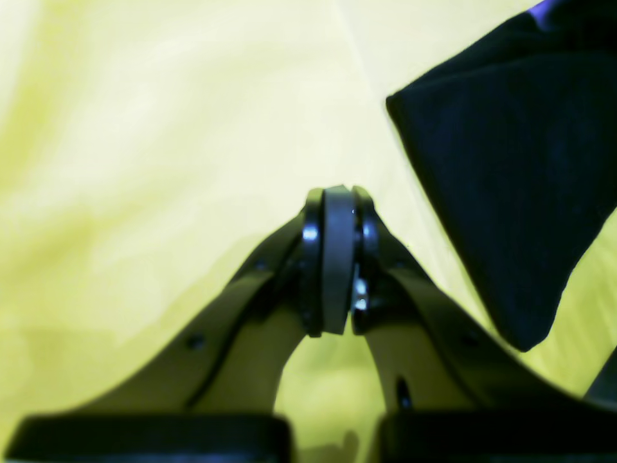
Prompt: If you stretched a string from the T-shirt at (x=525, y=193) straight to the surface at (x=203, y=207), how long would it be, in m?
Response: 0.238 meters

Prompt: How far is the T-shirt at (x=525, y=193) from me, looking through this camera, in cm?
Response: 25.8 centimeters

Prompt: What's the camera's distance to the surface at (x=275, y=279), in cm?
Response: 8.7 centimeters

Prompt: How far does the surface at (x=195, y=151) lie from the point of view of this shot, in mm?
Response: 153 millimeters

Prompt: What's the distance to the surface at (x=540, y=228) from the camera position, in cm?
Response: 25.9 centimeters

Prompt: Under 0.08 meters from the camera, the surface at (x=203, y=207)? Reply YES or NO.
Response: NO

